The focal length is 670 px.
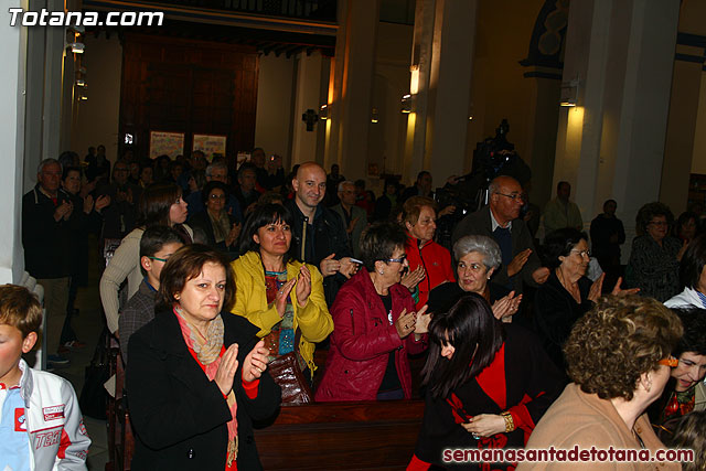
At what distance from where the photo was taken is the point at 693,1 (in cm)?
1157

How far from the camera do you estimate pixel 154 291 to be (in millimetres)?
3811

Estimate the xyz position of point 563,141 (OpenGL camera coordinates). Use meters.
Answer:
(3.53, 1.57, -11.29)

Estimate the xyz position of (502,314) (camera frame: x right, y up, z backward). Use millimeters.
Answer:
(808, -429, -3633)

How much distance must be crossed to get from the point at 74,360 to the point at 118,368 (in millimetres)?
3185

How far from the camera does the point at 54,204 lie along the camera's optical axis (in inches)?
251

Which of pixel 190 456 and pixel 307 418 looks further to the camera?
pixel 307 418

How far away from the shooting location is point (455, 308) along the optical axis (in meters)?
3.14

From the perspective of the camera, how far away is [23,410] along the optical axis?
2.70 metres

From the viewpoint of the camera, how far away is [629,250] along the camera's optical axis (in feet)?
33.7

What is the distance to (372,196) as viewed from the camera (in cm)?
1539

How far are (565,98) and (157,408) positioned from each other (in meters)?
9.59

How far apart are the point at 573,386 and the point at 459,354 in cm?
83

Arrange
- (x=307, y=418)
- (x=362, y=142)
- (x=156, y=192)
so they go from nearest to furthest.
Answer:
(x=307, y=418) → (x=156, y=192) → (x=362, y=142)

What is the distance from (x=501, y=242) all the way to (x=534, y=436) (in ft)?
12.3

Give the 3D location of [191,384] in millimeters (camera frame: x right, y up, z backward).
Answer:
(-637, -587, -2650)

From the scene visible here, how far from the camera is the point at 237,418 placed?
112 inches

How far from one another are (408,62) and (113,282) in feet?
71.9

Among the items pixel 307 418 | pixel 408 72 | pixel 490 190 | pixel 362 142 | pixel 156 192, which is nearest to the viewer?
pixel 307 418

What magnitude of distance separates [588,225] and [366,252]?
23.4 feet

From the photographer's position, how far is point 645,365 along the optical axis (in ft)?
7.30

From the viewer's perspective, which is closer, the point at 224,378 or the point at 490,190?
the point at 224,378

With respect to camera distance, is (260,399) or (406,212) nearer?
(260,399)
